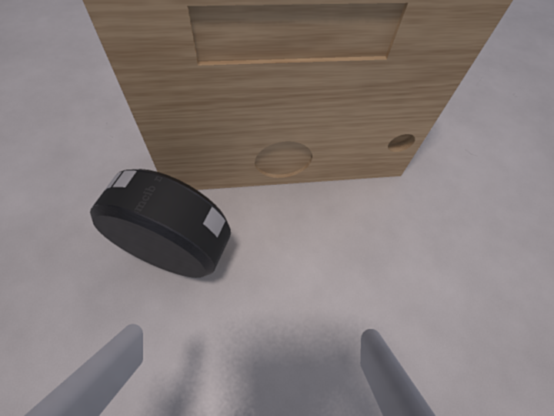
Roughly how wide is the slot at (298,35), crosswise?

about 3 cm

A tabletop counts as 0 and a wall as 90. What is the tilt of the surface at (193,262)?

about 90°

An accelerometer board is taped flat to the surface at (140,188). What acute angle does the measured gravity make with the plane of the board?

about 83°

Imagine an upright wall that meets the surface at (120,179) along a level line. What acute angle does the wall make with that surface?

about 57°

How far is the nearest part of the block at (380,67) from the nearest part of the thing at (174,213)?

about 3 cm

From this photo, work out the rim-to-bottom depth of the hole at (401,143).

about 1 cm

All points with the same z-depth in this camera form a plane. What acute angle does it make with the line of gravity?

about 60°

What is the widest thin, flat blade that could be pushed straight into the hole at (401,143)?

about 2 cm

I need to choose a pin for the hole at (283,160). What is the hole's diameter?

about 5 cm

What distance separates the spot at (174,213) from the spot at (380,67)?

about 15 cm

